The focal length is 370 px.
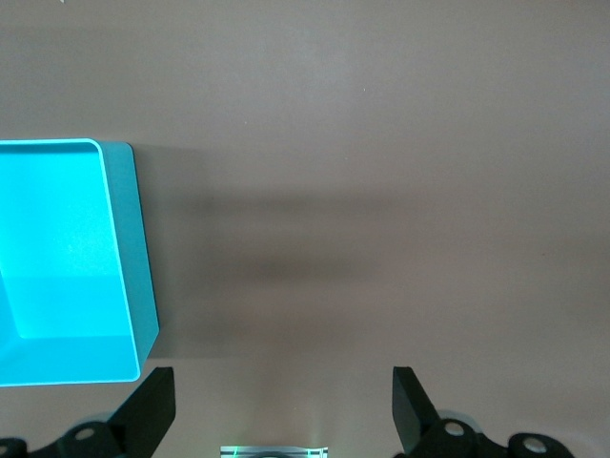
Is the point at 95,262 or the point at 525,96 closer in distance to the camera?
the point at 525,96

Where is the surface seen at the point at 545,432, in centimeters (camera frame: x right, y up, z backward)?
(44.0, -36.9, -67.8)

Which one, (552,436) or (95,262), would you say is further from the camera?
(552,436)

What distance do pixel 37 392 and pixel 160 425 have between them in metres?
0.661

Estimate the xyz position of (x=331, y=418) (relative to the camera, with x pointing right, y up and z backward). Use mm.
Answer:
(41, -329, -654)

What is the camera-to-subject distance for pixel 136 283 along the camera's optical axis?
19.62 inches

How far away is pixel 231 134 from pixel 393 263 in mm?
305

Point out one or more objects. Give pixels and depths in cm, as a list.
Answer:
- turquoise tray (138, 259): 50.9 cm

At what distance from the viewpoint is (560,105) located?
0.504 metres

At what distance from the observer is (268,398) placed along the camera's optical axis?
637mm

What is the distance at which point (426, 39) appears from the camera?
0.475 meters

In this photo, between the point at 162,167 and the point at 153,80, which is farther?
the point at 162,167

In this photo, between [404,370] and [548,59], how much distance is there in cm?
52.8

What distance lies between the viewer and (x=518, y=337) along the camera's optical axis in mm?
615

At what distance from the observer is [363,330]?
0.602 meters

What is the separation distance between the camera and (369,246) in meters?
0.559

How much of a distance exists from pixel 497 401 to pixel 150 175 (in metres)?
0.690

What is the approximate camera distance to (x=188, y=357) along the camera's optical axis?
608mm
